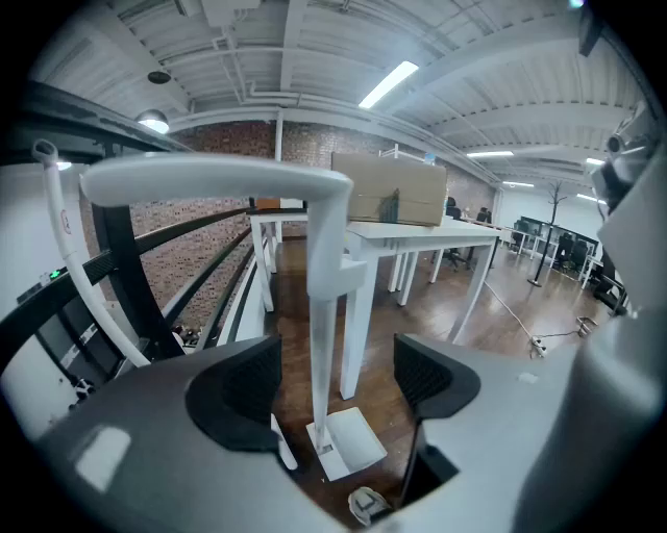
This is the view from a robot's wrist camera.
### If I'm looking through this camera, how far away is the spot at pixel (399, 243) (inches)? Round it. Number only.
14

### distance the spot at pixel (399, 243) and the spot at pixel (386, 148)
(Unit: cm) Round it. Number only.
361

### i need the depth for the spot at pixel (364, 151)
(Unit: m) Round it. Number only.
2.70

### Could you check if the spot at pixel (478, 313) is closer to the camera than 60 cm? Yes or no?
No

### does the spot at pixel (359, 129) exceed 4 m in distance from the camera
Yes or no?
No

